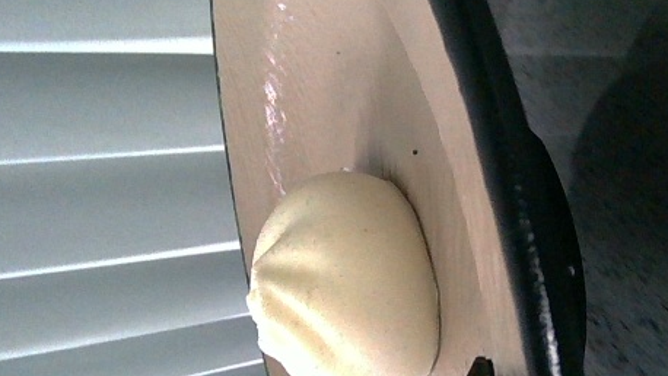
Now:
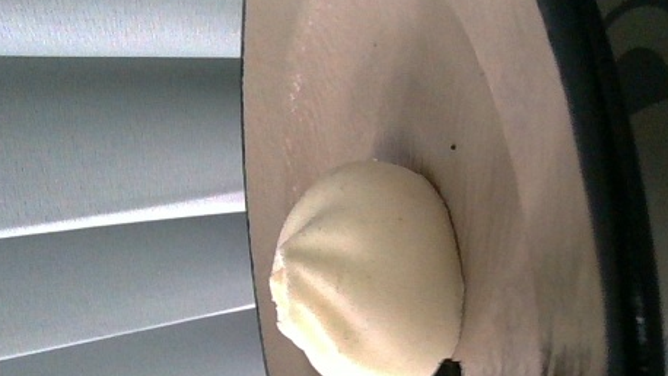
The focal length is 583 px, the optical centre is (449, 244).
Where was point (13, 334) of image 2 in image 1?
[135, 132]
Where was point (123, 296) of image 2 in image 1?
[204, 115]
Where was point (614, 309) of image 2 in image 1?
on the gripper
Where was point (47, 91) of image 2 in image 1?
out of view
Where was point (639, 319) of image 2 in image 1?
on the gripper
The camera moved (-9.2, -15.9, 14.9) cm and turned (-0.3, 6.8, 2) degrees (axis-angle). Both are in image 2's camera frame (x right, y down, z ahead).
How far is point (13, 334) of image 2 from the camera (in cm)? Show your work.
Same point in image 1: (135, 132)
Lens distortion: small
With the camera's turn undone = (135, 132) rotated by (0.3, -6.8, -2) degrees = (35, 133)
Disparity in y = 133 - 334 = -201 px
Pixels from centre = 133 - 244 = -111 px
Depth = (focal length · move down - pixels from centre · move ahead) / disparity = (583 · (-15.9) - (-111) · 14.9) / (-201) = (-9269.7 - (-1653.9)) / (-201) = -7615.8 / (-201) = 37.9 cm
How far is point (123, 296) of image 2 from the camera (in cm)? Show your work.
Same point in image 1: (204, 115)
Lens distortion: small
With the camera's turn undone = (204, 115) rotated by (0.3, -6.8, -2) degrees = (113, 114)
Disparity in y = 114 - 296 = -182 px
Pixels from centre = 114 - 244 = -130 px
Depth = (focal length · move down - pixels from centre · move ahead) / disparity = (583 · (-15.9) - (-130) · 14.9) / (-182) = (-9269.7 - (-1937)) / (-182) = -7332.7 / (-182) = 40.3 cm
